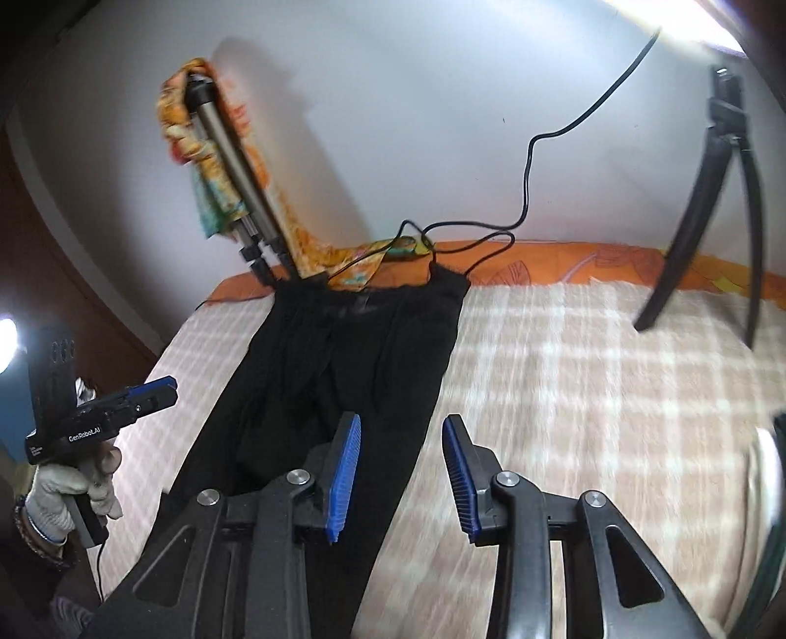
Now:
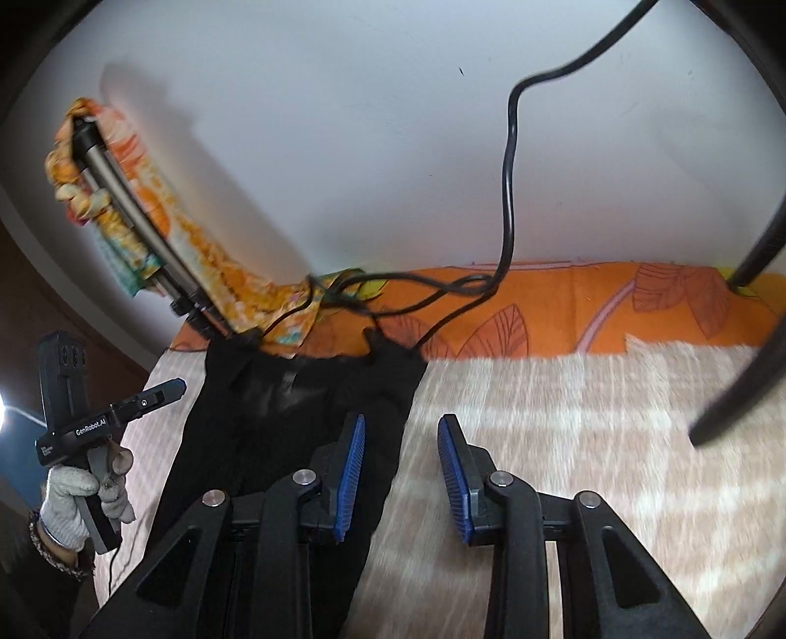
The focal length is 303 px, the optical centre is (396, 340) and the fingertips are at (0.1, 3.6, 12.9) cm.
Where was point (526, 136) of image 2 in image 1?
[536, 161]
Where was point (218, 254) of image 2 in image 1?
[294, 214]
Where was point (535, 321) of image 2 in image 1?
[534, 269]
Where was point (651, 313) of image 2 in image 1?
[607, 268]
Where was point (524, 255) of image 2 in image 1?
[525, 236]
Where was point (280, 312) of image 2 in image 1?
[344, 263]
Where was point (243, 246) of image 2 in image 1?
[317, 213]
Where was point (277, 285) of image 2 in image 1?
[336, 248]
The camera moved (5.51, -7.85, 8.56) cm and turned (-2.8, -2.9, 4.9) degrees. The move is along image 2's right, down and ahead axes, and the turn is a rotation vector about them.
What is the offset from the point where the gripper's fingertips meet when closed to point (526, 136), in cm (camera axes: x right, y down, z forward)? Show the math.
In image 1: (536, 161)
Lens distortion: too large to triangulate
Depth by eye: about 11.2 cm
Right of the camera: about 6.3 cm
Down from the camera: about -9.8 cm
From the fingertips = (right, down, depth) - fingertips = (6.3, -9.8, 11.2) - (0.1, 3.6, 12.9) = (6.2, -13.4, -1.7) cm
Between the fingers? no
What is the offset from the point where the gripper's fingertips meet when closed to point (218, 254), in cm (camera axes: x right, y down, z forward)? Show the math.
In image 1: (294, 214)
Lens distortion: too large to triangulate
Depth by eye: about 25.7 cm
Right of the camera: about -17.8 cm
Down from the camera: about -8.6 cm
From the fingertips = (right, down, depth) - fingertips = (-17.8, -8.6, 25.7) - (0.1, 3.6, 12.9) = (-17.9, -12.2, 12.8) cm
Between the fingers? no
